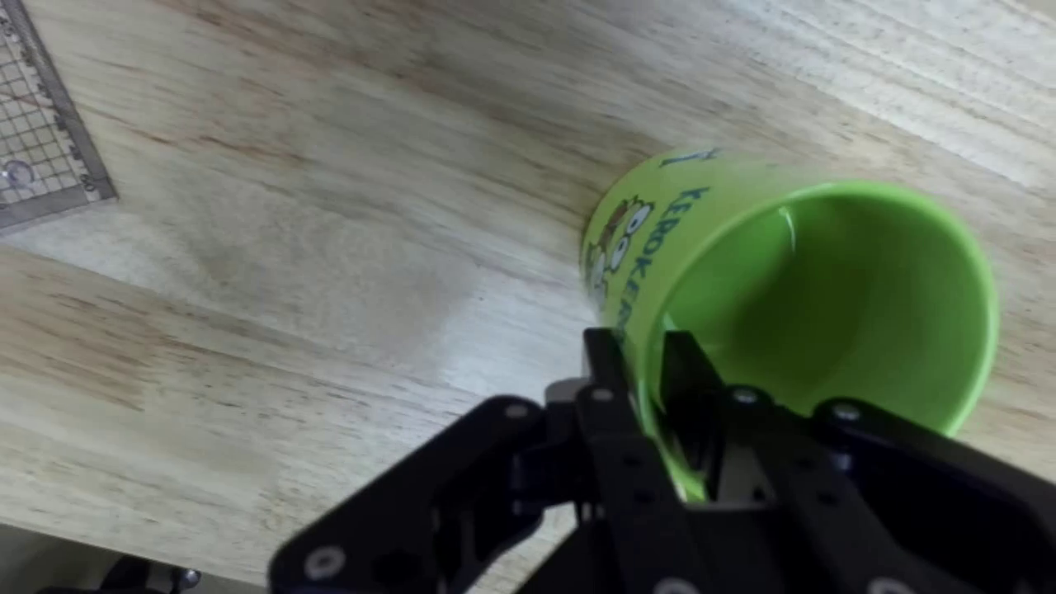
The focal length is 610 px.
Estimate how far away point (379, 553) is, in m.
0.085
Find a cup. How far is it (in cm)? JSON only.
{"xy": [819, 275], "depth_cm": 20.9}
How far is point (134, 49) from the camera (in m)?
0.193
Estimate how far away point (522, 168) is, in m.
0.214
